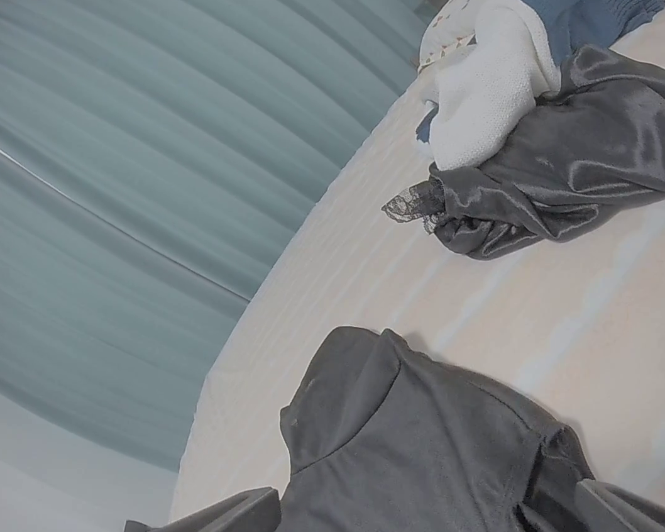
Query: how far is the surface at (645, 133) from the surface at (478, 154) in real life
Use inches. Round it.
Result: 5 inches
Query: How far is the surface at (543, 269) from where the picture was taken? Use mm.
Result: 178 millimetres
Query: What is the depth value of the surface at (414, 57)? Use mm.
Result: 1319 millimetres
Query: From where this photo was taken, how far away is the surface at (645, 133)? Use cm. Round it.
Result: 12 centimetres
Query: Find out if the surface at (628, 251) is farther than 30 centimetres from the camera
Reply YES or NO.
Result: NO
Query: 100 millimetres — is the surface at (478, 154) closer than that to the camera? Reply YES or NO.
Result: NO
